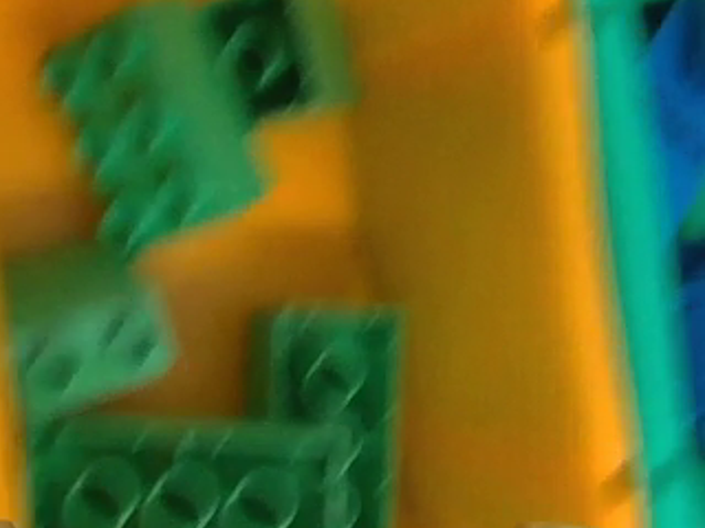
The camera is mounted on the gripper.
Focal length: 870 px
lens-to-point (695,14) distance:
0.23 m.
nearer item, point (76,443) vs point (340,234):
Point (76,443).
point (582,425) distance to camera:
0.17 m.
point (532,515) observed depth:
0.18 m.
